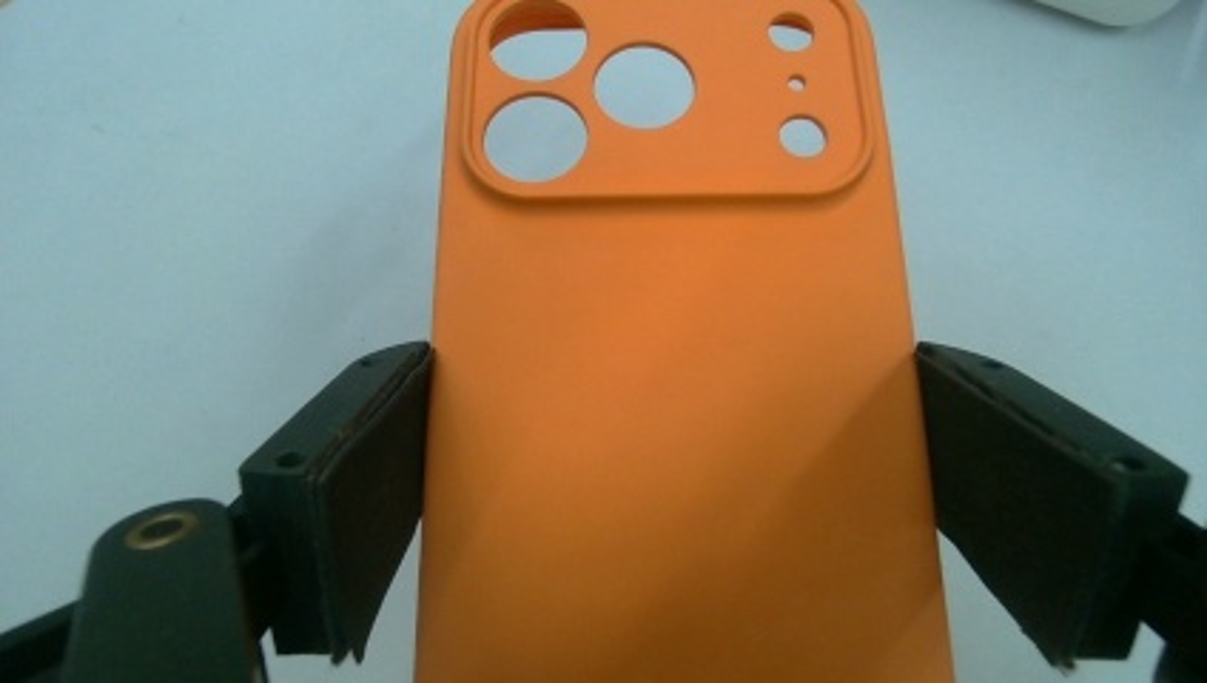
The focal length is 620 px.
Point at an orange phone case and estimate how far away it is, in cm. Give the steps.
Pixel: (681, 519)
Edges: (436, 341), (912, 341)
Size in the image = 912 − 436 = 476 px
True size ≈ 6.7 cm
Depth = focal length × true size / size in the image = 620 × 6.7 / 476 = 8.7 cm
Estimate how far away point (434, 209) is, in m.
0.200
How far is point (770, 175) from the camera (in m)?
0.090
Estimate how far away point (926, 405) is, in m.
0.085
